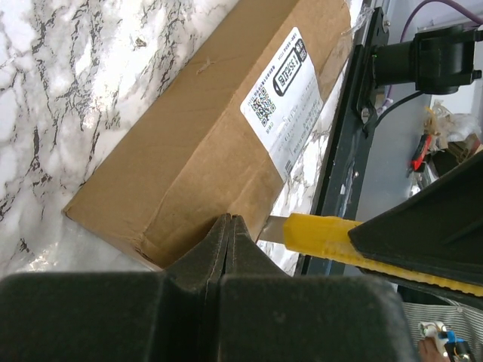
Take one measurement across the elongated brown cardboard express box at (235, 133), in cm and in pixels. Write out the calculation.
True span ≈ 9.6 cm
Endpoints: (173, 81), (286, 176)
Apparent span = √((286 − 173)² + (176 − 81)²) = 148 px
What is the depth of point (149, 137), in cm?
16.1
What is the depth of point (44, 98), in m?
0.15
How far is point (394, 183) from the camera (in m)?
0.69
